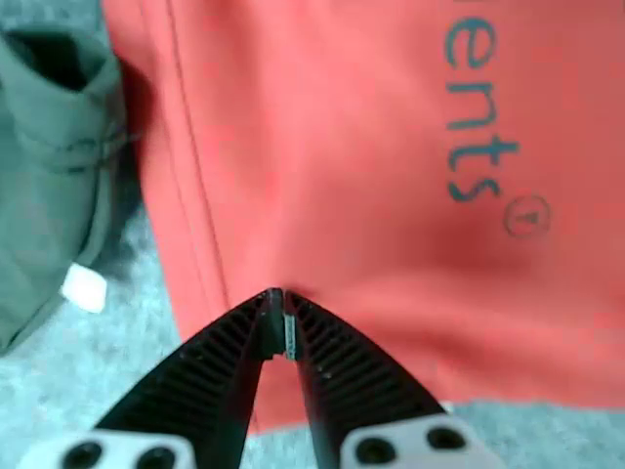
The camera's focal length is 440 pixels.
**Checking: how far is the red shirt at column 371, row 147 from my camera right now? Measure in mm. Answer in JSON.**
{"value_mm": 110}

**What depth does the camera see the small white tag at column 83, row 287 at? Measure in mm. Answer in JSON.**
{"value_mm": 128}

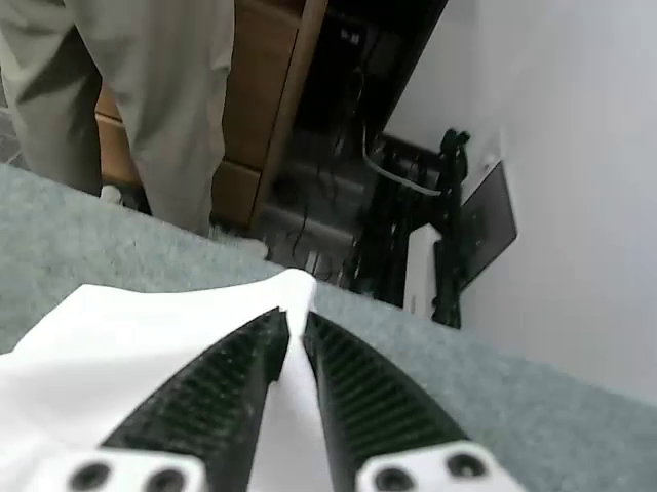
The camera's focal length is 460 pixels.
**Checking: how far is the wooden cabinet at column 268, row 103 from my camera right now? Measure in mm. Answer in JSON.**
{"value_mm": 881}

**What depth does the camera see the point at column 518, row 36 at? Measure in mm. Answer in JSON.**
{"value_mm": 1022}

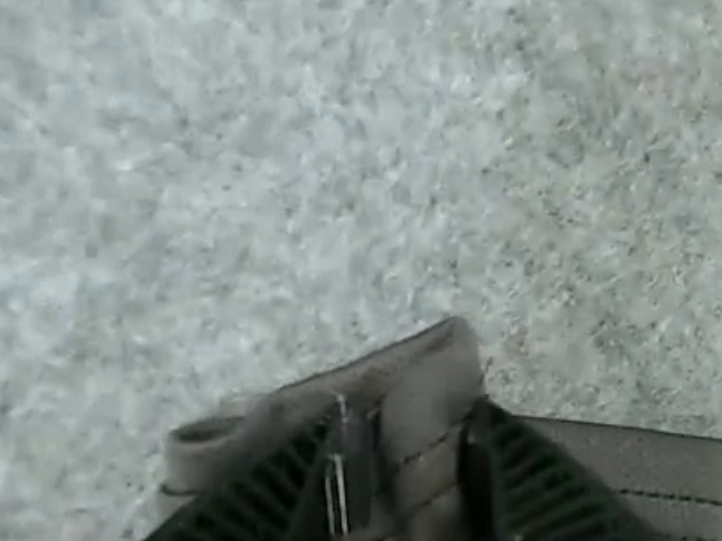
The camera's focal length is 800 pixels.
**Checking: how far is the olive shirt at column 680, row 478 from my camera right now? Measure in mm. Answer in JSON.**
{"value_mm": 129}

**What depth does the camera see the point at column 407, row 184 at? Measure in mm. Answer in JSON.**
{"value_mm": 122}

